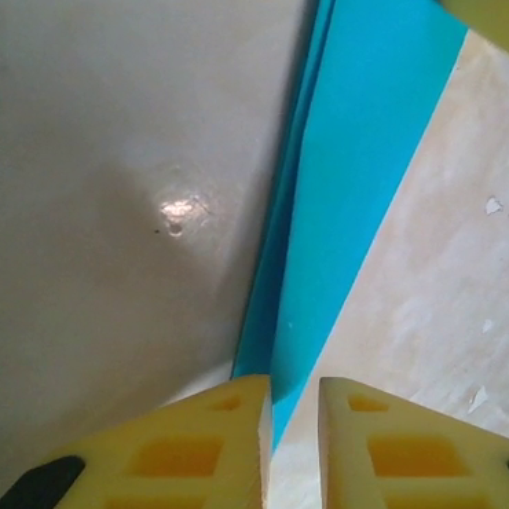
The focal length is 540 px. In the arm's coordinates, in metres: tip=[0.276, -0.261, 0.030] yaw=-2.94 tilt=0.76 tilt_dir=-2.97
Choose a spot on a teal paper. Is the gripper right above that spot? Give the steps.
Teal paper: pixel (384, 48)
Spot straight below the gripper: (244, 360)
Error right in the image ≈ 0.032 m
Error up in the image ≈ 0.054 m
Image right, in the arm's axes = (cos(yaw), sin(yaw)) = (cos(-2.94), sin(-2.94)) = (-0.980, -0.200)
Image up, in the arm's axes = (-sin(yaw), cos(yaw)) = (0.200, -0.980)
Move = error right × image right + error up × image up = 0.032 × (-0.980, -0.200) + 0.054 × (0.200, -0.980) = (-0.021, -0.059) m
Target = tip + move = (0.276, -0.261) + (-0.021, -0.059) = (0.255, -0.320) m
Distance to move = √((-0.021)² + (-0.059)²) = 0.063 m
Lined up (within 0.02 m)? 0.063 ≥ 0.02, so no
